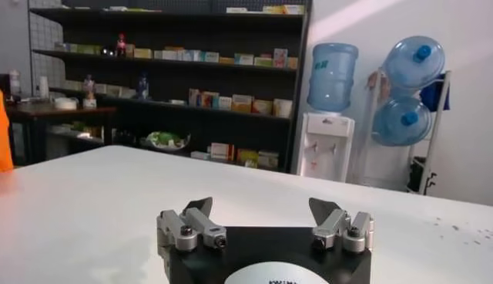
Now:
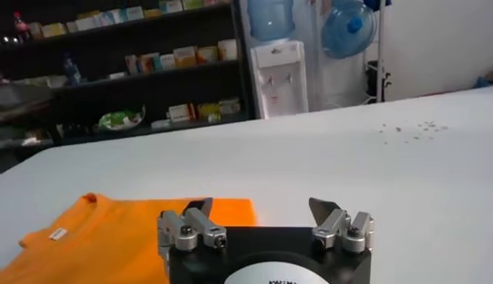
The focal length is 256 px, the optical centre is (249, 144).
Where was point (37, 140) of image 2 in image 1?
[90, 136]
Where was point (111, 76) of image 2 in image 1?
[172, 101]
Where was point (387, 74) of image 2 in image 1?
[433, 174]
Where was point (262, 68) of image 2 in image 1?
[310, 133]
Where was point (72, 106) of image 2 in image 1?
[129, 117]
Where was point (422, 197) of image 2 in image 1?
out of view
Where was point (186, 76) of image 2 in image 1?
[236, 119]
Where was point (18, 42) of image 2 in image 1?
[112, 56]
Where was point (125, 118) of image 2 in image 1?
[170, 140]
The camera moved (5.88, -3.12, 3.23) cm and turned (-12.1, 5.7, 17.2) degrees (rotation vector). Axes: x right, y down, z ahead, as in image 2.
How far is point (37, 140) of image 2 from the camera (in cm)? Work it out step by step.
Match in image 1: (90, 136)
Lens distortion: small
Corrected for the turn = (90, 136) rotated by (12.1, -5.7, -17.2) degrees = (48, 135)
Parallax in x = 48 − 37 = 11 px
Pixels from centre = 48 − 249 = -201 px
Depth = (focal length × move right − pixels from centre × move ahead) / parallax = (256 × 5.88 − (-201) × 3.23) / 11 = (1505.28 − (-649.23)) / 11 = 2154.51 / 11 = 195.9 cm
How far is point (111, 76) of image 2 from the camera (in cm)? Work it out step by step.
Match in image 1: (172, 101)
Lens distortion: small
Corrected for the turn = (172, 101) rotated by (12.1, -5.7, -17.2) degrees = (120, 72)
Parallax in x = 120 − 111 = 9 px, too small to triangulate
Depth by eye ≈ 175.8 cm
